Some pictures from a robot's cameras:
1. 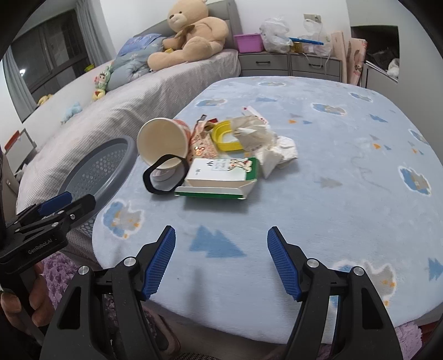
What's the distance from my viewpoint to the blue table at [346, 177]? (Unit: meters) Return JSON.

{"estimate_m": 0.178}

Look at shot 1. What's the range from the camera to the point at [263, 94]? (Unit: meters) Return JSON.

{"estimate_m": 0.398}

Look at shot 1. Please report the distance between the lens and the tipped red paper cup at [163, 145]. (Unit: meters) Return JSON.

{"estimate_m": 0.214}

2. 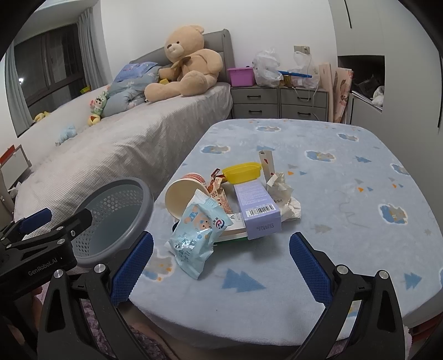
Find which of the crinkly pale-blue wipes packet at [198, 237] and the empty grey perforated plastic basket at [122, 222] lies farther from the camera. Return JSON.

{"estimate": "empty grey perforated plastic basket"}

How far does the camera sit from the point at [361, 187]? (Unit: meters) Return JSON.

{"estimate_m": 0.280}

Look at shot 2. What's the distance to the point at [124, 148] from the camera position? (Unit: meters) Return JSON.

{"estimate_m": 0.545}

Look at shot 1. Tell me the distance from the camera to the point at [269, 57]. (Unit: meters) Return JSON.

{"estimate_m": 1.123}

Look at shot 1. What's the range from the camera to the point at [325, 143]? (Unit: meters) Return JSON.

{"estimate_m": 0.227}

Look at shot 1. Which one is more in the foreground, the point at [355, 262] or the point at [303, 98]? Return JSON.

{"estimate": "point at [355, 262]"}

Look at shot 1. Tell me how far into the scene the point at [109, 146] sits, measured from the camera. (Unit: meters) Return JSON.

{"estimate_m": 0.381}

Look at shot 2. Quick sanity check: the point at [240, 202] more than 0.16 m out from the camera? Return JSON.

{"estimate": true}

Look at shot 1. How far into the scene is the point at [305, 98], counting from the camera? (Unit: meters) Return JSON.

{"estimate_m": 0.350}

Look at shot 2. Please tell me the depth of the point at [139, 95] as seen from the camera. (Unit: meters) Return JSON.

{"estimate_m": 1.388}

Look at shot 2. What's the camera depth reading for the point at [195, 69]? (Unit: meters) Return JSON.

{"estimate_m": 1.277}

